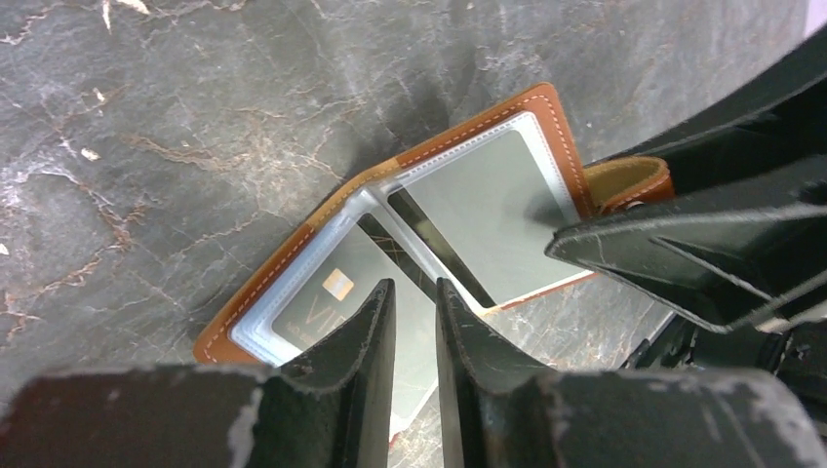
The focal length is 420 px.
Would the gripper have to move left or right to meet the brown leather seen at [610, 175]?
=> right
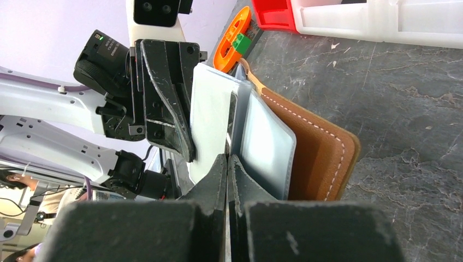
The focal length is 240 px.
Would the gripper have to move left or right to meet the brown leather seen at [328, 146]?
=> right
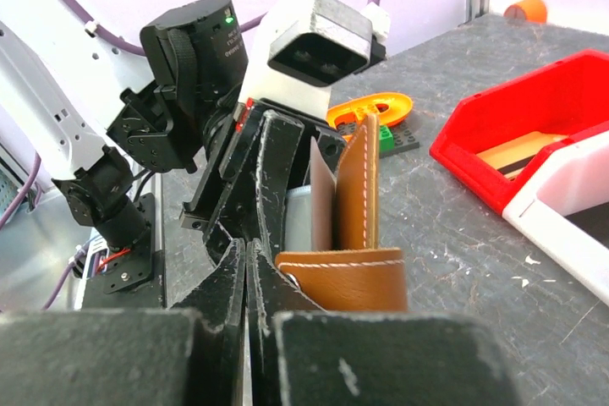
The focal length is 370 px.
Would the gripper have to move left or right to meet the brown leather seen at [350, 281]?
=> right
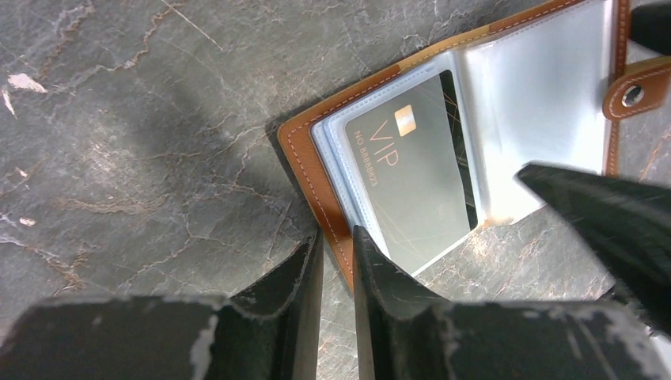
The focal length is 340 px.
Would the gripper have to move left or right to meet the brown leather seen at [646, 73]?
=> right
